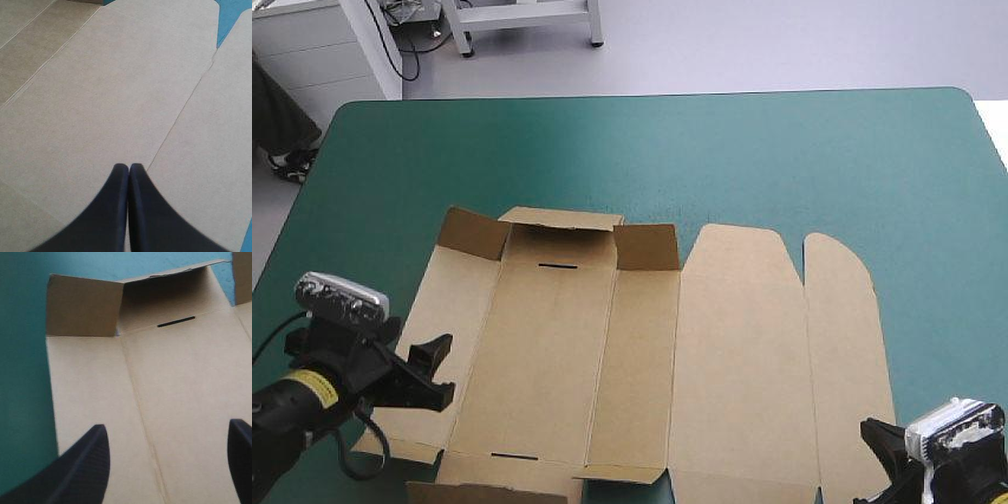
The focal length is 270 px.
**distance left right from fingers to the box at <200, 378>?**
4.8cm to the right.

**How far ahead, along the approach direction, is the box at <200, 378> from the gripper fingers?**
About 23.4cm.

